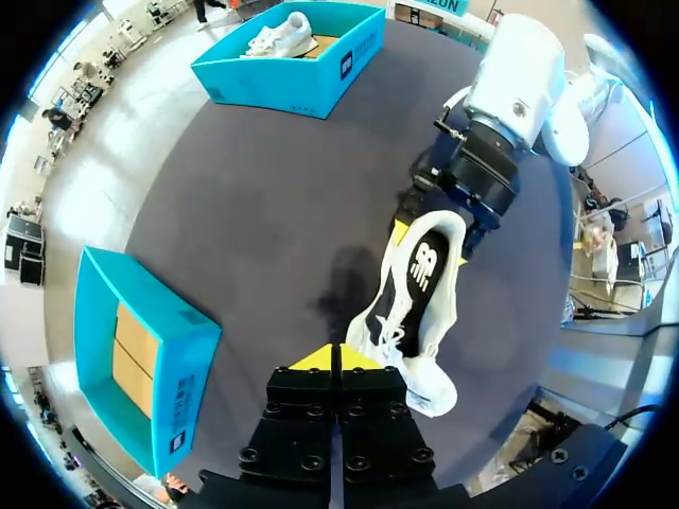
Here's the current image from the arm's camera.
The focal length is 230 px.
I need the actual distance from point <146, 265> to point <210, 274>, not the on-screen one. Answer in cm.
It's about 17.8 centimetres.
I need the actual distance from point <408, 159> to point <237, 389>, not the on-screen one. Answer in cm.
It's about 49.1 centimetres.
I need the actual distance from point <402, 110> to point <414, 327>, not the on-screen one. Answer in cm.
It's about 39.7 centimetres.
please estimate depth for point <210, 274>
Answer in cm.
About 33.0 centimetres.
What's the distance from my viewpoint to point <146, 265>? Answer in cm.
I'd estimate 33.5 centimetres.
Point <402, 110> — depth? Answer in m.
Its depth is about 0.362 metres.
